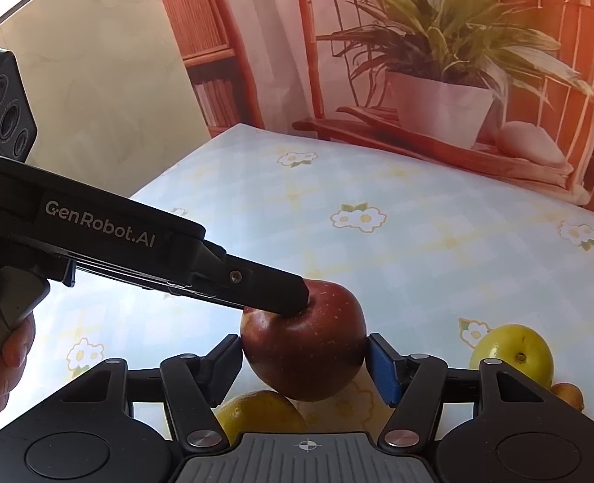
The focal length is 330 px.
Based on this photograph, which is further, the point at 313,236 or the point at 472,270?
the point at 313,236

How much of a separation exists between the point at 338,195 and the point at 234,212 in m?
0.101

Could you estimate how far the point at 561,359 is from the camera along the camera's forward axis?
0.147 metres

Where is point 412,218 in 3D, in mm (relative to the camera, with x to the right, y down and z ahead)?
(95, -20, 268)

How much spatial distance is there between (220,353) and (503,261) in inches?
8.15

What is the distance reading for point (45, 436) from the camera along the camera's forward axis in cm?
4.4

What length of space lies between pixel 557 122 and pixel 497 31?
0.394 feet

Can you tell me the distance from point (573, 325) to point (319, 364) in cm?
17.7

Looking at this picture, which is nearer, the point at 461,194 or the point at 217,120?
the point at 461,194

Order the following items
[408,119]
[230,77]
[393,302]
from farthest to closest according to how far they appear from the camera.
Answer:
[230,77], [408,119], [393,302]

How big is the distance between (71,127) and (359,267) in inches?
35.99

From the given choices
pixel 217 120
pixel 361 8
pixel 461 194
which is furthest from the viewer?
pixel 217 120

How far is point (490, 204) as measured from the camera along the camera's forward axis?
263 millimetres

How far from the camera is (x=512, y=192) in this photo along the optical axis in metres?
0.270

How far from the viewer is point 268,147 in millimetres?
427

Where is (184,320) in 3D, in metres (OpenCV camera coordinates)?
(-0.084, 0.058, 0.236)

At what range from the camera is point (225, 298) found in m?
0.123

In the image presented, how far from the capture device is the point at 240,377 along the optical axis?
193 millimetres

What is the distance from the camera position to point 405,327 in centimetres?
19.5

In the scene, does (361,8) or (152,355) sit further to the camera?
(361,8)

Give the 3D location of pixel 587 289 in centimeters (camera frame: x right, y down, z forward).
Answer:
(21.2, 3.1, 17.4)

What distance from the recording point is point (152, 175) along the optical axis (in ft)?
3.069

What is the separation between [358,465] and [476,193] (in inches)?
11.46
